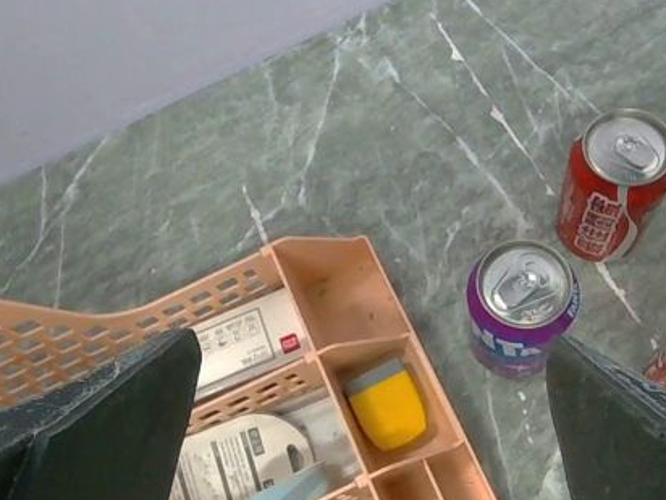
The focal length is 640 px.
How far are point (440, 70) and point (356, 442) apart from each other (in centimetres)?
34.2

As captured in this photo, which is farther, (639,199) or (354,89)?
(354,89)

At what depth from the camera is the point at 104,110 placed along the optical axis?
23.17 inches

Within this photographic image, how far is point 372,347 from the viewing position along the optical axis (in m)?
0.416

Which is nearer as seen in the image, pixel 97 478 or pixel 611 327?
pixel 97 478

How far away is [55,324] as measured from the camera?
39.8cm

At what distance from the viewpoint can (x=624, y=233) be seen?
408 mm

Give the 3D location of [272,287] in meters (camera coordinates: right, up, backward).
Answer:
(-0.044, -0.027, -0.466)

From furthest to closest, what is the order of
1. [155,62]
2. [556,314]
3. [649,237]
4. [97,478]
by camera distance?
[155,62] > [649,237] > [556,314] > [97,478]

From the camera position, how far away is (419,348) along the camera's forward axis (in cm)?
42.6

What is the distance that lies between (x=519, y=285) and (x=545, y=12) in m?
0.326

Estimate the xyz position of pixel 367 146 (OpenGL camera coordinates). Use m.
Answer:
(0.030, 0.088, -0.546)

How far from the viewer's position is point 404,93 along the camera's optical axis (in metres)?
0.560

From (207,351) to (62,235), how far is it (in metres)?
0.208

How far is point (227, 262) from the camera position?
529 millimetres

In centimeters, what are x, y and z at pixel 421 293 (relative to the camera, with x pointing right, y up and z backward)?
(6.8, -3.4, -48.4)

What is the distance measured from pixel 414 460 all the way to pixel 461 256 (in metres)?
0.178

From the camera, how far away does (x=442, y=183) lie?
1.697 ft

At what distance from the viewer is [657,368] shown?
14.84 inches

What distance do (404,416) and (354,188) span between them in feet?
0.677

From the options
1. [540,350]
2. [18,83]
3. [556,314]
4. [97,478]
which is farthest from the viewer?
[18,83]

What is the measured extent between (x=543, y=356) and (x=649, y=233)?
152 mm

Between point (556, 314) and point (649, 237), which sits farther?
point (649, 237)
